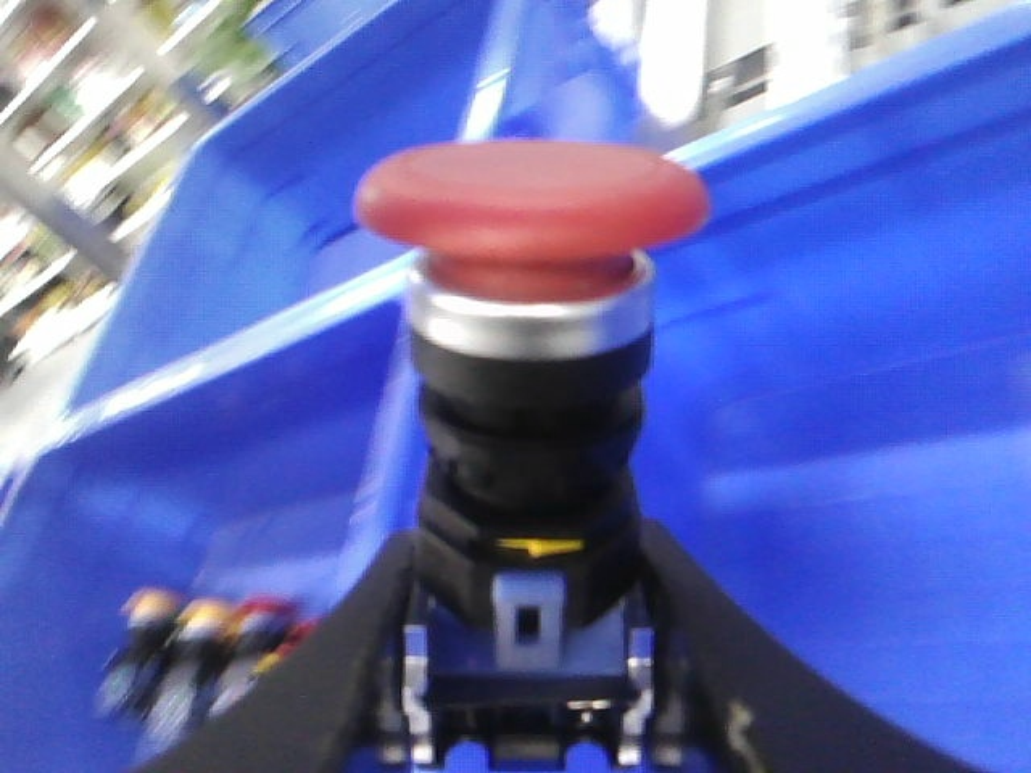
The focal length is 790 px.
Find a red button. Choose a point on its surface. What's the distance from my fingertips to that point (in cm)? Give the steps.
Where the fingertips would meet: at (531, 585), depth ≈ 11.7 cm
Red button: at (524, 221), depth ≈ 7.5 cm
Forward = object depth - fingertip depth = 7.5 - 11.7 = -4.2 cm
Right of the fingertips ≈ -0.2 cm
Down from the fingertips ≈ -4.6 cm
Straight-line distance = √(forward² + right² + down²) = √((-4.2)² + (-0.2)² + (-4.6)²) = 6.2 cm
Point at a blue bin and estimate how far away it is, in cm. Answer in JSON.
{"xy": [835, 446], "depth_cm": 37.7}
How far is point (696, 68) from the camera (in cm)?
59.5
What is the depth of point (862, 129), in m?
0.271
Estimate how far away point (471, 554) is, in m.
0.088
